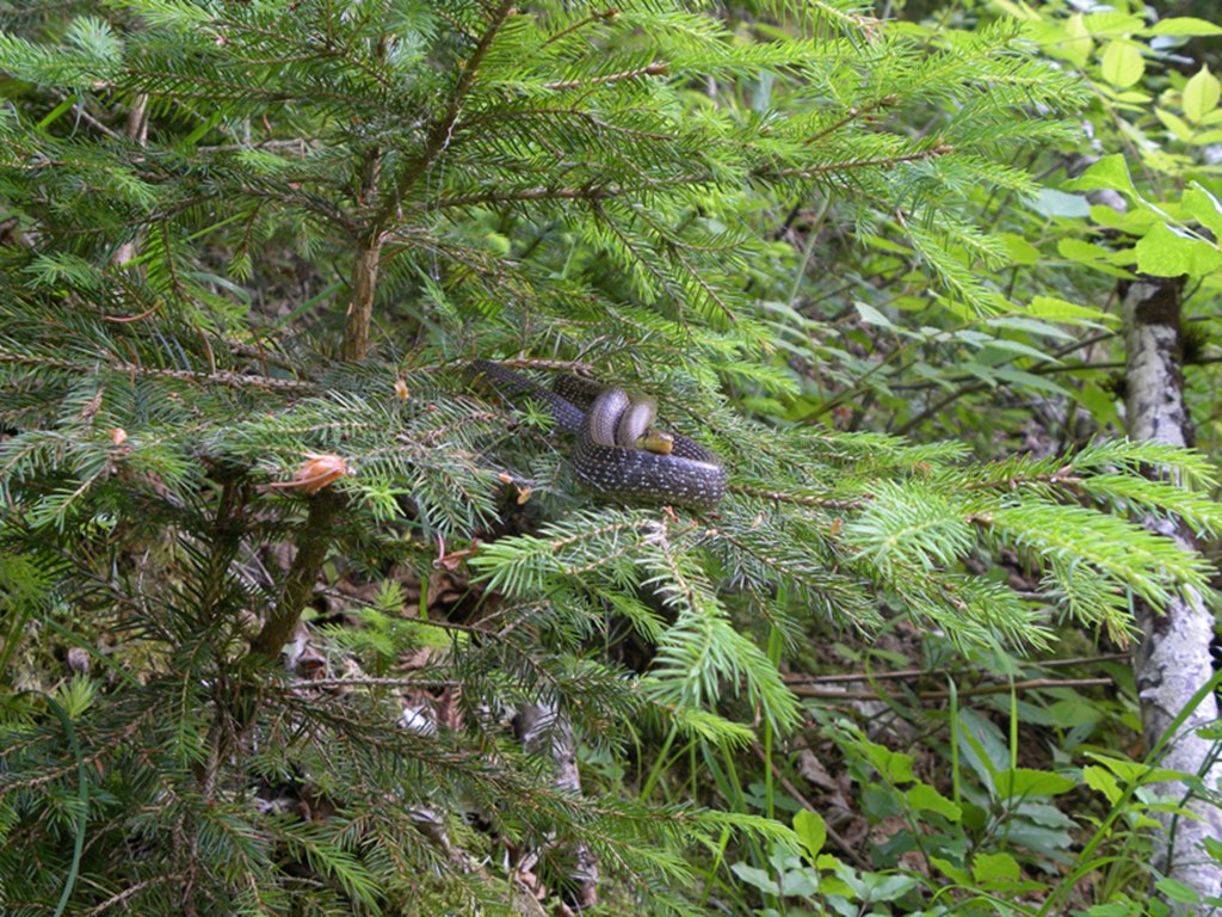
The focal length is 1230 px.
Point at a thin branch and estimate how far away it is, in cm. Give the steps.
Position in the image: (301, 573)
Endpoints: (266, 656), (334, 491)
Size in the image = √((334 − 266)² + (656 − 491)²) = 178 px
Actual size ≈ 9.0 cm
Distance from the camera = focal length × actual size ÷ size in the image = 1230 × 9.0 ÷ 178 = 62.2 cm
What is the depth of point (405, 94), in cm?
54.2
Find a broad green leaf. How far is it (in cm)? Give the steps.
Position in the image: (1068, 312)
Endpoints: (1028, 306), (1118, 321)
Size in the image = √((1118 − 1028)² + (321 − 306)²) = 91 px
Actual size ≈ 7.1 cm
Distance from the camera = focal length × actual size ÷ size in the image = 1230 × 7.1 ÷ 91 = 96.0 cm
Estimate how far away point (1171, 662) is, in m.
0.96
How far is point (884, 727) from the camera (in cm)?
116.4
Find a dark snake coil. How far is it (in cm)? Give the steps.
Position in the image: (615, 443)
Endpoints: (475, 362), (720, 502)
Size in the image = √((720 − 475)² + (502 − 362)²) = 282 px
Actual size ≈ 13.4 cm
Distance from the camera = focal length × actual size ÷ size in the image = 1230 × 13.4 ÷ 282 = 58.4 cm
